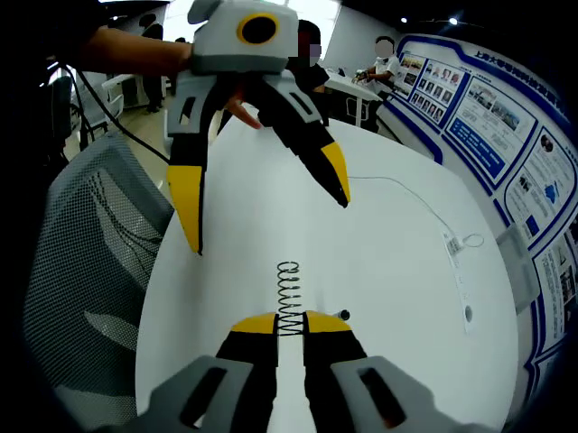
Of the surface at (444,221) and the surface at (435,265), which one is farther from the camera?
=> It would be the surface at (444,221).
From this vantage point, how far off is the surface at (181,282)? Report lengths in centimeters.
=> Around 19.9 cm.
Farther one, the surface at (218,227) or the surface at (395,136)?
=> It would be the surface at (395,136).
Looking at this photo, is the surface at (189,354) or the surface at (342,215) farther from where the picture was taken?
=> That's the surface at (342,215).
